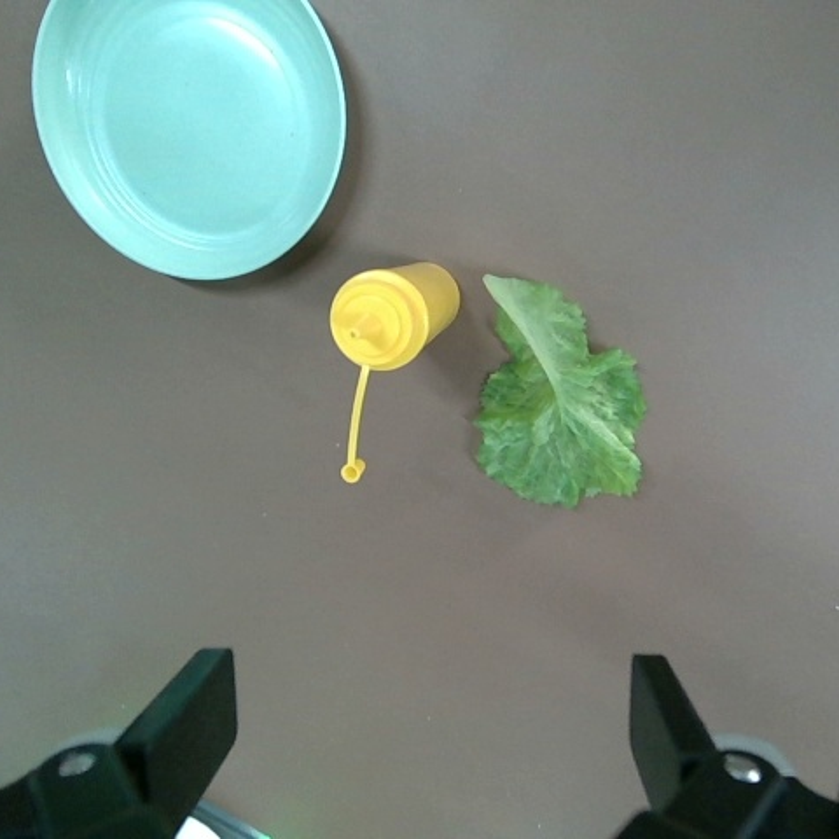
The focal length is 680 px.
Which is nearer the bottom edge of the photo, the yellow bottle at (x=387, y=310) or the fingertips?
The fingertips
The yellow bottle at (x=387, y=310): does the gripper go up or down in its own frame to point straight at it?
up
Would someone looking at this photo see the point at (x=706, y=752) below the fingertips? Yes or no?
Yes
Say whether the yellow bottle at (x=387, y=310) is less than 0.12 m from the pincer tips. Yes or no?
No
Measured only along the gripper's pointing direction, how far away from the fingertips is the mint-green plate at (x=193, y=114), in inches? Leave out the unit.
11.7
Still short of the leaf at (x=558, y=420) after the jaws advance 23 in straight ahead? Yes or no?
No
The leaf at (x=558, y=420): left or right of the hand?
right
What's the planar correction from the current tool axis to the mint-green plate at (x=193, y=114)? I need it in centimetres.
17.3 left, 22.5 up
